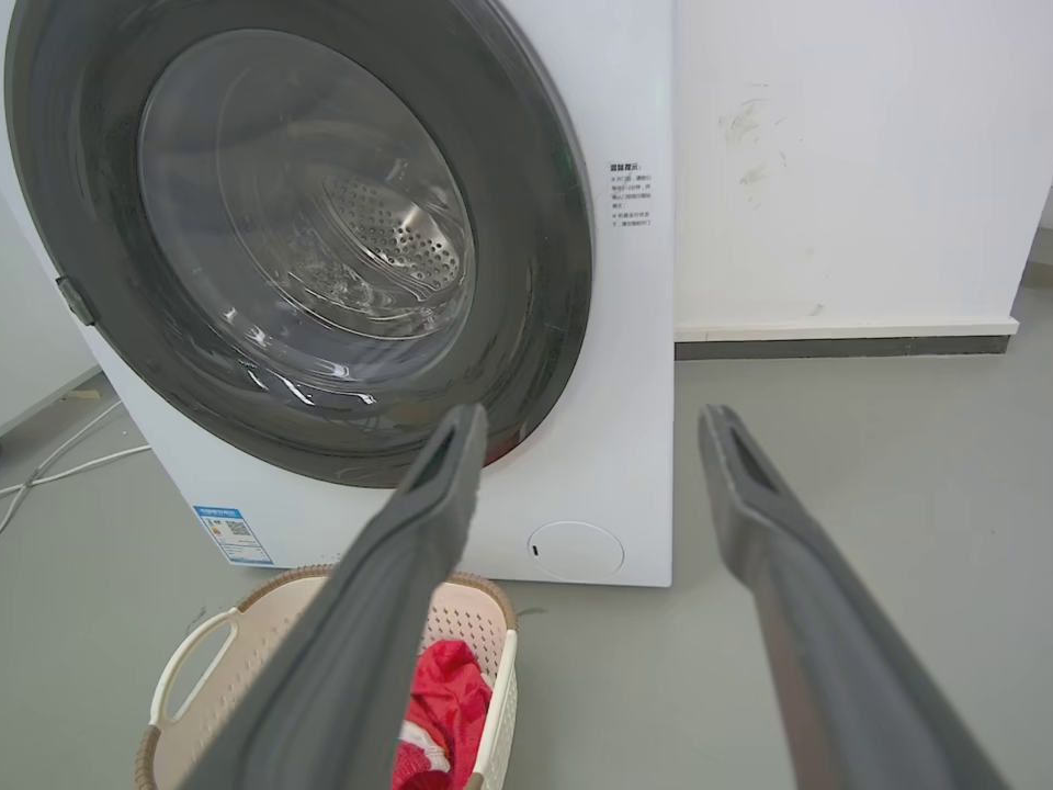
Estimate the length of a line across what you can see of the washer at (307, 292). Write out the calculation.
Actual size: about 55.3 cm
Opposite edges: (58, 292), (671, 292)
Size in pixels = 671 - 58 = 613 px
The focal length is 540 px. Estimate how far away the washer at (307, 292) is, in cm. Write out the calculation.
Depth = focal length * actual size / size in pixels = 540 * 55.3 / 613 = 48.7 cm
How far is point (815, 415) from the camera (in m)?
0.97
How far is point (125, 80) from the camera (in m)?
0.40
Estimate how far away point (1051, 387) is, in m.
0.96
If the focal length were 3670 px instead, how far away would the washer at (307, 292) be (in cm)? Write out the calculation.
Depth = focal length * actual size / size in pixels = 3670 * 55.3 / 613 = 331.1 cm
